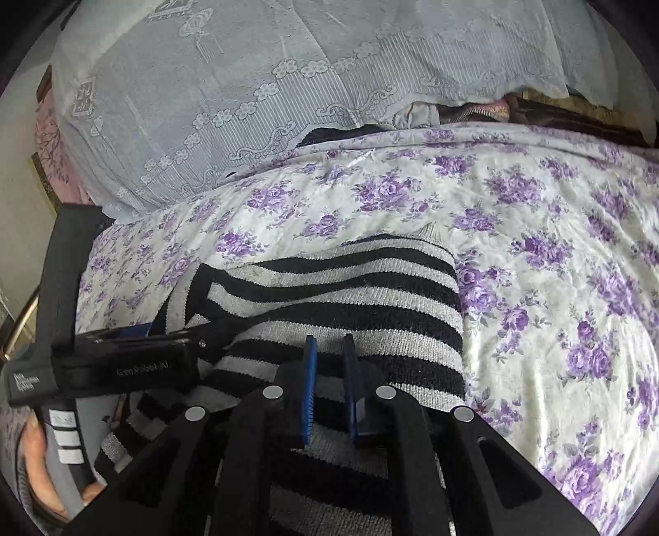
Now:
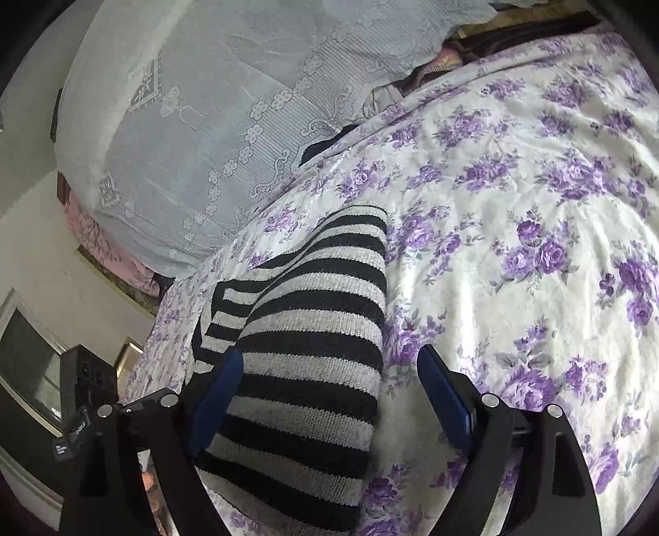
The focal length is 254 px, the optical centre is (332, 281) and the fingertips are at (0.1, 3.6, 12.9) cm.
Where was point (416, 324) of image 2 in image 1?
[488, 406]
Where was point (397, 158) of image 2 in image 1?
[438, 186]
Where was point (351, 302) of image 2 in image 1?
[451, 380]
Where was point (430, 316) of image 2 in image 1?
[504, 399]
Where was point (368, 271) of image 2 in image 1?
[455, 339]
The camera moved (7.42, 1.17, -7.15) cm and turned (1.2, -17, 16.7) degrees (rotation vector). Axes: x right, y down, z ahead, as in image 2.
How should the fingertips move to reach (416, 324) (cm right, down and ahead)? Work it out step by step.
Match in image 1: (488, 406)
Lens distortion: too large to triangulate
Depth ~ 14.2 cm
Right of the camera ~ 4.9 cm
Down from the camera ~ 2.6 cm
Offset = (right, down, depth) - fingertips = (4.9, 2.6, 14.2) - (0.1, 3.6, 12.9) = (4.8, -1.0, 1.3) cm
Between the fingers? no
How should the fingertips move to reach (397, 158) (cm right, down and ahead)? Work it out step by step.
Match in image 1: (438, 186)
Lens distortion: significant, but it mostly cancels in the depth
Without the rotation = (438, 186) rotated by (-1.2, 17, -16.7) degrees = (500, 133)
Parallax in x = 500 - 397 = 103 px
Pixels from centre = 500 - 332 = 168 px
Depth = (focal length * move right - pixels from centre * move ahead) / parallax = (254 * 7.42 - 168 * (-7.15)) / 103 = (1884.68 - (-1201.2)) / 103 = 3085.88 / 103 = 30.0 cm
Right of the camera ~ 8.6 cm
Down from the camera ~ -16.1 cm
Offset = (right, down, depth) - fingertips = (8.6, -16.1, 30.0) - (0.1, 3.6, 12.9) = (8.5, -19.7, 17.1) cm
Between the fingers? no
